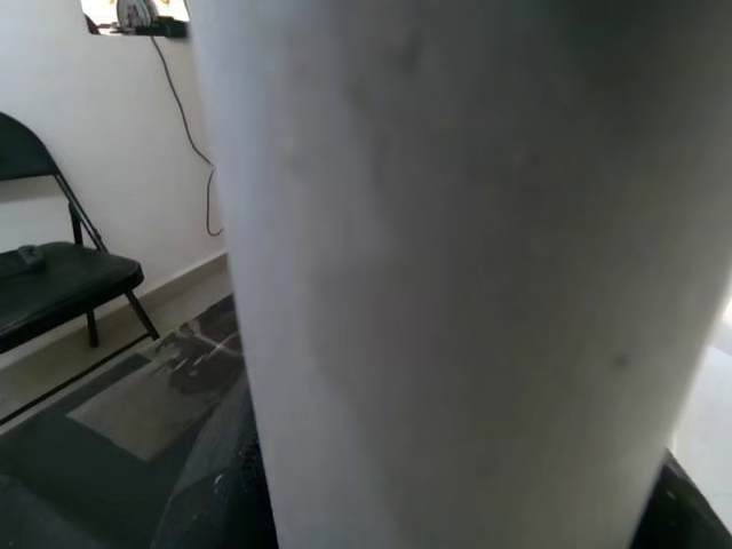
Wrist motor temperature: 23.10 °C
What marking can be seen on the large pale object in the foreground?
It has blurry darker smudges and shading on its surface.
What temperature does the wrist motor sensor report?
The wrist motor sensor reports 23.10 °C.
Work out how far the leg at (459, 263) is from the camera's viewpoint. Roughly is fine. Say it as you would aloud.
forty-seven millimetres
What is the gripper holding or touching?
Can't tell; no gripper fingers are clearly visible.
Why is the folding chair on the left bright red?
It isn't red; it's black.
